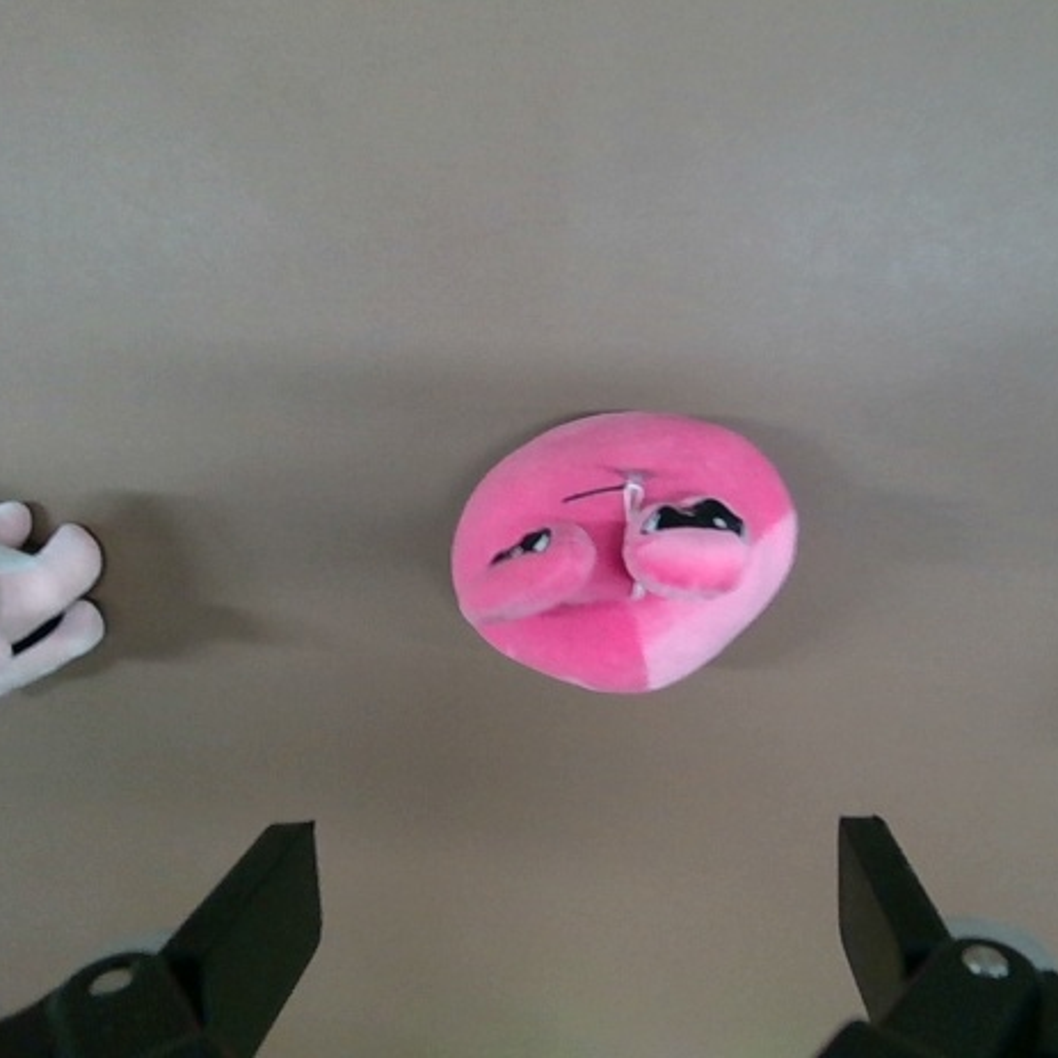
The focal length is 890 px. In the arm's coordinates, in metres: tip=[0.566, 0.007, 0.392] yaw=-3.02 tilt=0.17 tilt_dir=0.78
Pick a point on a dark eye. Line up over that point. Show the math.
Dark eye: pixel (533, 542)
Going straight down, the gripper lands at: (675, 546)
Gap right in the image: about -0.065 m
Gap up in the image: about -0.004 m
Image right, in the arm's axes = (cos(yaw), sin(yaw)) = (cos(-3.02), sin(-3.02)) = (-0.993, -0.121)
Image up, in the arm's axes = (-sin(yaw), cos(yaw)) = (0.121, -0.993)
Move = gap right * image right + gap up * image up = -0.065 * (-0.993, -0.121) + (-0.004) * (0.121, -0.993) = (0.064, 0.012) m
New position = tip + move = (0.566, 0.007) + (0.064, 0.012) = (0.630, 0.019) m
Length of the move = sqrt(0.064^2 + 0.012^2) = 0.065 m
Lined up before the move (within 0.02 m)? 0.065 >= 0.02, so no
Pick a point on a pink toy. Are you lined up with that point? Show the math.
Pink toy: pixel (629, 538)
Going straight down, the gripper lands at: (675, 546)
Gap right in the image: about -0.020 m
Gap up in the image: about -0.001 m
Image right, in the arm's axes = (cos(yaw), sin(yaw)) = (cos(-3.02), sin(-3.02)) = (-0.993, -0.121)
Image up, in the arm's axes = (-sin(yaw), cos(yaw)) = (0.121, -0.993)
Move = gap right * image right + gap up * image up = -0.020 * (-0.993, -0.121) + (-0.001) * (0.121, -0.993) = (0.020, 0.003) m
New position = tip + move = (0.566, 0.007) + (0.020, 0.003) = (0.586, 0.010) m
Length of the move = sqrt(0.020^2 + 0.003^2) = 0.02022 m
Lined up (within 0.02 m)? 0.02022 >= 0.02, so no
